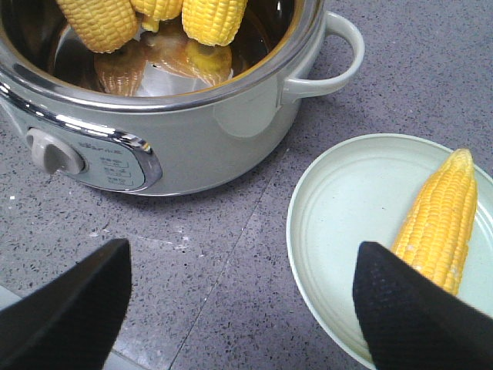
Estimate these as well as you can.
Should a hand pushing the corn toward the gripper rest on its left side, camera's view?
no

Which of the gripper's sides, left or right, faces the corn from the wrist camera's view?
right

